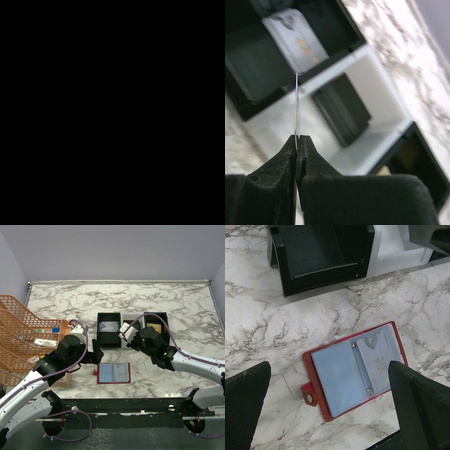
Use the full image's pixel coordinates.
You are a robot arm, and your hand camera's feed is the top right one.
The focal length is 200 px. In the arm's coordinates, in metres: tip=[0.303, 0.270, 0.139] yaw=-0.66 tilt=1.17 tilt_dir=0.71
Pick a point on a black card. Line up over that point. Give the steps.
Black card: pixel (341, 108)
Spot straight below the gripper: (267, 147)
Gap right in the image ≈ 0.110 m
Gap up in the image ≈ 0.062 m
Image right, in the arm's axes = (cos(yaw), sin(yaw)) = (cos(-0.66), sin(-0.66)) = (0.790, -0.613)
Image up, in the arm's axes = (-sin(yaw), cos(yaw)) = (0.613, 0.790)
Move = gap right * image right + gap up * image up = 0.110 * (0.790, -0.613) + 0.062 * (0.613, 0.790) = (0.125, -0.018) m
Target = tip + move = (0.303, 0.270) + (0.125, -0.018) = (0.428, 0.252) m
Length of the move = sqrt(0.125^2 + (-0.018)^2) = 0.126 m
Lined up before the move (within 0.02 m)? 0.126 >= 0.02, so no
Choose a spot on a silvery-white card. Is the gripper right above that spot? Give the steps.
Silvery-white card: pixel (296, 40)
Spot straight below the gripper: (267, 147)
Gap right in the image ≈ 0.041 m
Gap up in the image ≈ 0.159 m
Image right, in the arm's axes = (cos(yaw), sin(yaw)) = (cos(-0.66), sin(-0.66)) = (0.790, -0.613)
Image up, in the arm's axes = (-sin(yaw), cos(yaw)) = (0.613, 0.790)
Move = gap right * image right + gap up * image up = 0.041 * (0.790, -0.613) + 0.159 * (0.613, 0.790) = (0.130, 0.100) m
Target = tip + move = (0.303, 0.270) + (0.130, 0.100) = (0.433, 0.370) m
Length of the move = sqrt(0.130^2 + 0.100^2) = 0.164 m
Lined up (within 0.02 m)? 0.164 >= 0.02, so no
